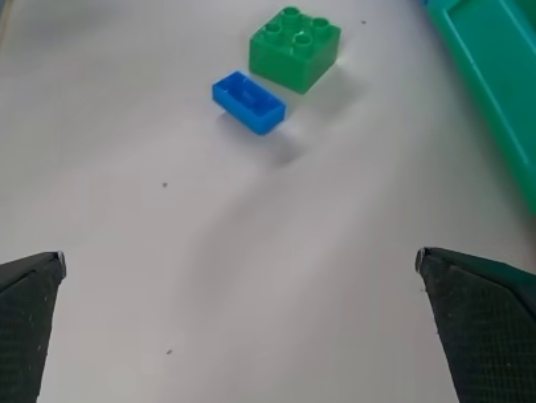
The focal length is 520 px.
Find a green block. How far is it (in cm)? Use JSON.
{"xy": [295, 47], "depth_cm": 23.7}
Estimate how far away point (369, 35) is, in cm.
27.9
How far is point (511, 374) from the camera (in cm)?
7.3
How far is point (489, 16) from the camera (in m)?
0.20
